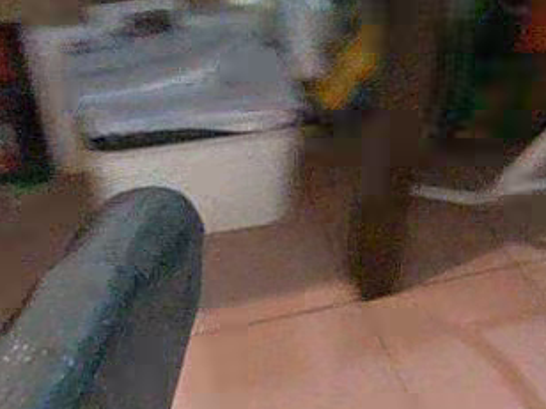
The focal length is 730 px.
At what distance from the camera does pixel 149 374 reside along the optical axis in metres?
0.083

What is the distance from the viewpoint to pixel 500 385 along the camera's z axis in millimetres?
982

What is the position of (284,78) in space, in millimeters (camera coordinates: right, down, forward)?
(21, -194, 1114)

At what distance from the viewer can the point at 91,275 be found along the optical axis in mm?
78

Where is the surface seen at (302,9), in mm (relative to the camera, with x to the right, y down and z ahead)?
(52, -327, 1205)

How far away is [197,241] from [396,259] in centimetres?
98.7

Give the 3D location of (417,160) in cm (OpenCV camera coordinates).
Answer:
(19.2, -5.9, 93.7)

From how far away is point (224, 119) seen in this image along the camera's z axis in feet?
3.447

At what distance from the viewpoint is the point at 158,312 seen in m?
0.086

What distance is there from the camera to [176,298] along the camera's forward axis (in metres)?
0.094

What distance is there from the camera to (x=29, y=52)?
3.872ft

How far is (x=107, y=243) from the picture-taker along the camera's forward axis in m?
0.085

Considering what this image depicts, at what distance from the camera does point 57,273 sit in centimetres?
7.9

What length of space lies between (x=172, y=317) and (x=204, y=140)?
0.984m
